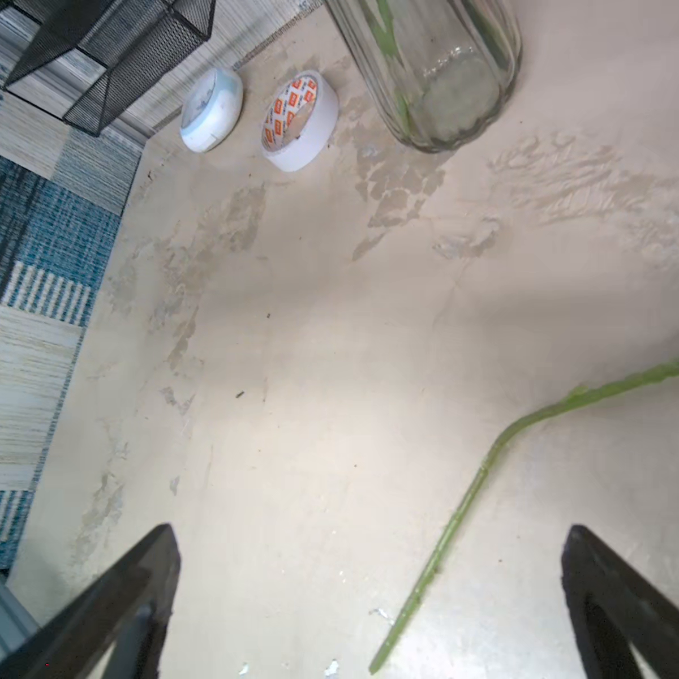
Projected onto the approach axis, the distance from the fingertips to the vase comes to 0.235 m.
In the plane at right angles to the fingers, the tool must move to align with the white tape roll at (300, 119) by 0.089 m left and 0.099 m up.
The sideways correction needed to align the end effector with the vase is 0.049 m right.
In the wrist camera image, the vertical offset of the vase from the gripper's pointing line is 0.137 m up.
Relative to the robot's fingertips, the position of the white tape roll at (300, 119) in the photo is higher.
